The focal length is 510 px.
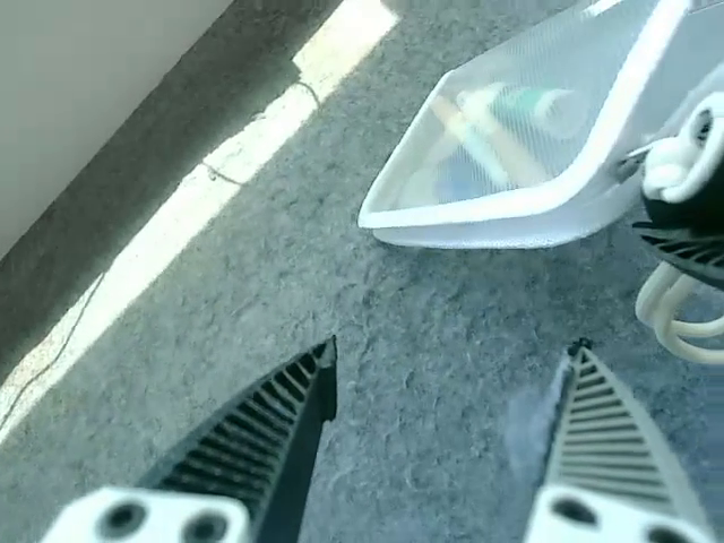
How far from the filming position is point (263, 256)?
0.364 meters

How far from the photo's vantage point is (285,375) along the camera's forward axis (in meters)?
0.115

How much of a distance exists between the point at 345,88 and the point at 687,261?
1.044ft

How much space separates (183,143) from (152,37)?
99 millimetres

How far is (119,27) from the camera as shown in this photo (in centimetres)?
41.8

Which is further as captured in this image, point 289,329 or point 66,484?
point 66,484

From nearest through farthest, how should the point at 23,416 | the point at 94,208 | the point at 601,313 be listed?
the point at 601,313 → the point at 23,416 → the point at 94,208

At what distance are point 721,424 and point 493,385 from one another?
10.6 centimetres

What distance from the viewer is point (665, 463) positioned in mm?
79

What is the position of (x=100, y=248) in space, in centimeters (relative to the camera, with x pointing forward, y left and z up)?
(42.5, 21.7, 1.9)

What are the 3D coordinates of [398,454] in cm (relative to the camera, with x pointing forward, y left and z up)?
(28.8, -2.1, -10.3)

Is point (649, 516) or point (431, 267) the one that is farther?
point (431, 267)

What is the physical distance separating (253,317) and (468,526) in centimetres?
18.5

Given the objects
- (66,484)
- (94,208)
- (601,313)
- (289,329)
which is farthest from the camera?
(94,208)

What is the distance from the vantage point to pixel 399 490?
28.2 cm

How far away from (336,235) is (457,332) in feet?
0.350

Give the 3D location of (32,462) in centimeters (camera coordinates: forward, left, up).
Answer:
(37.9, 24.5, -14.1)

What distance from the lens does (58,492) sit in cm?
36.1

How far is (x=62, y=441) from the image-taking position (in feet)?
1.229

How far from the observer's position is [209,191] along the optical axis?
402mm

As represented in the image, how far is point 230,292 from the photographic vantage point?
1.196ft

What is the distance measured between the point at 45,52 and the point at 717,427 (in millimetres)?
498

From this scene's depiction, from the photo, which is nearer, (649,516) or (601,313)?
(649,516)
